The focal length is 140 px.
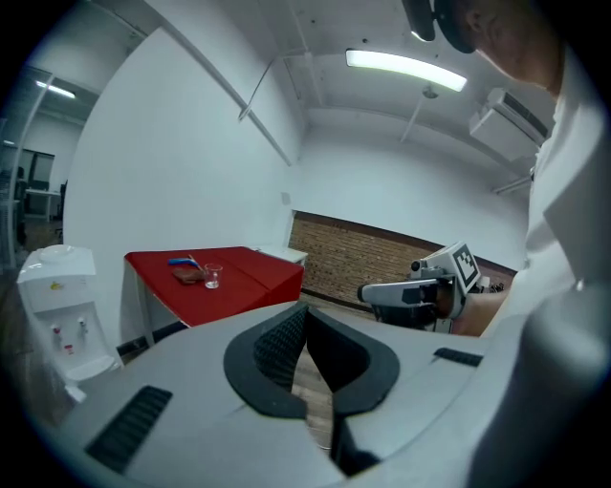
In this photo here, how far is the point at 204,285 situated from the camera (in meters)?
0.587

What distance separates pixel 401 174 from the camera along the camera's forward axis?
195.2 cm

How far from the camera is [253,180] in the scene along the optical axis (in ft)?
4.991

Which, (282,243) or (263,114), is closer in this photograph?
(263,114)

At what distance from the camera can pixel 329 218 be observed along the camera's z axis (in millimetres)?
2363

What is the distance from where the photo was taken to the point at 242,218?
1513 millimetres

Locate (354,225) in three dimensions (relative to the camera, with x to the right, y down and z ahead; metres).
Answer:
(0.787, -0.293, 2.242)

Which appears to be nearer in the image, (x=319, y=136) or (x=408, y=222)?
(x=408, y=222)

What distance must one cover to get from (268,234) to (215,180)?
1165 mm

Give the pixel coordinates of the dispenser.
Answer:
(57, 307)

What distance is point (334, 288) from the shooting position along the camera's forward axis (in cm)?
236.3

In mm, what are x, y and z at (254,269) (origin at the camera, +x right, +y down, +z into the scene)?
(-361, 185, 988)

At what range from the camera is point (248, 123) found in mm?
1140

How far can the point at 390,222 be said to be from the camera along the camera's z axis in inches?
79.47

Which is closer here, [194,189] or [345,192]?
[194,189]

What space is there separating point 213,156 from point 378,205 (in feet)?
7.205

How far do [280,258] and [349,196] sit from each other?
1.476 m

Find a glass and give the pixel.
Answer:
[212,275]

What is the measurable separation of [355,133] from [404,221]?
1.779 meters
